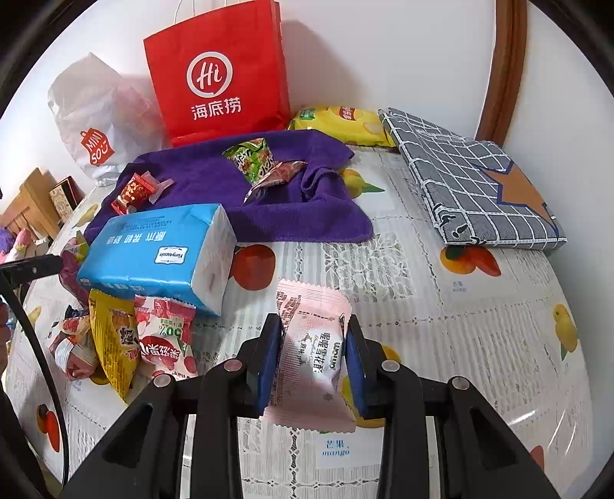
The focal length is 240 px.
Distance of the point at 192,121 from the lens?
A: 12.9 in
B: 27.6 in
Answer: A
which one closer to camera, the pale pink snack packet seen at 312,345 or the red paper bag seen at 218,73?
A: the red paper bag
B: the pale pink snack packet
Answer: B
how far past the point at 167,432 is the point at 152,361, depth-wise
A: 3.9 in
B: 2.0 in
Answer: A
I need the actual distance from the fruit-print tablecloth seen at 441,345 to the point at 201,257, not the on-screen one.
A: 13.5 in
B: 7.7 in
Answer: B
Nearer to camera: the point at 241,73, or the point at 175,279?
A: the point at 175,279
B: the point at 241,73
Answer: A
Say which is nearer to the lens: the point at 434,164 or the point at 201,257.
A: the point at 201,257
B: the point at 434,164
Answer: A
What's the distance to the fruit-print tablecloth seen at 441,345 from the camera position?
A: 6.4 in
B: 13.2 in
C: 27.2 in
Answer: A
Distance between the pale pink snack packet seen at 312,345 and the red paper bag seen at 218,73 please
A: 34.3 in
B: 23.1 in
C: 15.6 in
Answer: C
